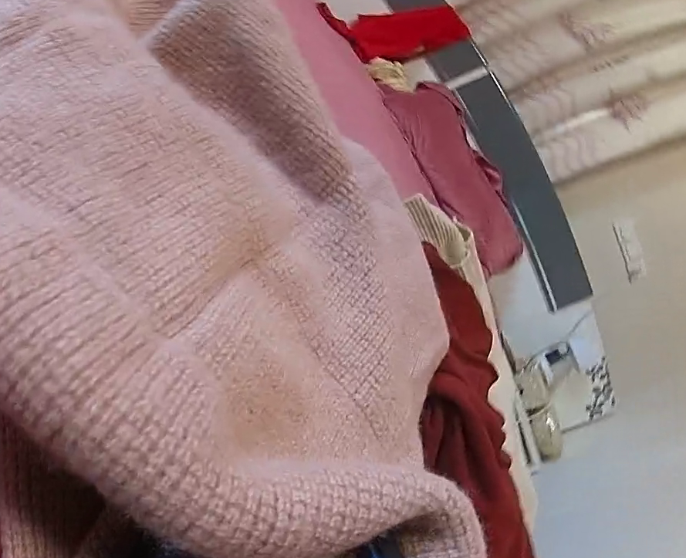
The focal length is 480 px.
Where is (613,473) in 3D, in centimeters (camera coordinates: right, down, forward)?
(110.3, 67.6, 154.8)

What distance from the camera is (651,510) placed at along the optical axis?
1266 mm

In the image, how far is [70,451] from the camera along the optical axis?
0.064 metres

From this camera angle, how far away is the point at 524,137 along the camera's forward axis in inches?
68.28

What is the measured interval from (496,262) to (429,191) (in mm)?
435

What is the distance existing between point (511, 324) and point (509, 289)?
0.150m

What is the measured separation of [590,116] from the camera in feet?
5.414

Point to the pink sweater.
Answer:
(92, 230)

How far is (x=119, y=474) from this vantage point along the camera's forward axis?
66 millimetres

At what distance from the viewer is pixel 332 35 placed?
1320mm

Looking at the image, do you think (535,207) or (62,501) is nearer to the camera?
(62,501)

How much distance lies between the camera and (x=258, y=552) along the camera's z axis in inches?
2.91

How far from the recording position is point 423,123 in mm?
1603

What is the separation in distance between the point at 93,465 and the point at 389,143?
48.17 inches

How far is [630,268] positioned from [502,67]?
3.253 ft

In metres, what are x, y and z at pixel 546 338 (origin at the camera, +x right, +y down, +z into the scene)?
(0.884, 0.211, 1.915)

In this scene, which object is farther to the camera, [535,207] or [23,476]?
[535,207]
